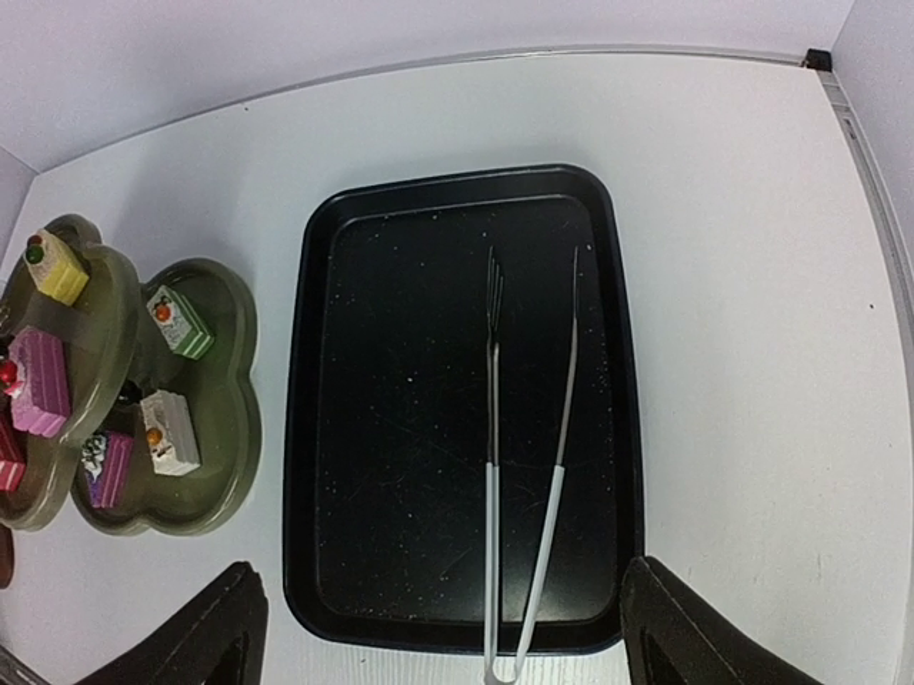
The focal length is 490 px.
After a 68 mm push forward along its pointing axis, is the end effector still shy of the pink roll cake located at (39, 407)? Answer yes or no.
Yes.

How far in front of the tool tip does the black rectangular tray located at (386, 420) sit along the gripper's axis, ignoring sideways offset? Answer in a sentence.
Projected onto the approach axis, the distance from the fingertips to the black rectangular tray located at (386, 420) comes to 227 mm.

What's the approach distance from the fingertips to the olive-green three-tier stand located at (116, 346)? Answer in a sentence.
The approach depth from the fingertips to the olive-green three-tier stand located at (116, 346) is about 157 mm.

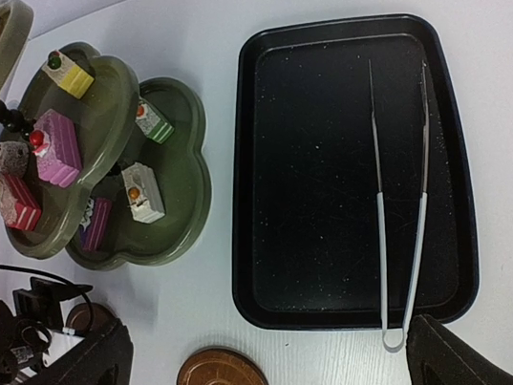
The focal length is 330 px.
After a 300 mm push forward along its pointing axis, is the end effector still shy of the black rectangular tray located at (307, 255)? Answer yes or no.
No.

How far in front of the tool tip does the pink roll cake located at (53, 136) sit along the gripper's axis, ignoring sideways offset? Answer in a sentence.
Projected onto the approach axis, the distance from the fingertips to the pink roll cake located at (53, 136) comes to 174 mm.

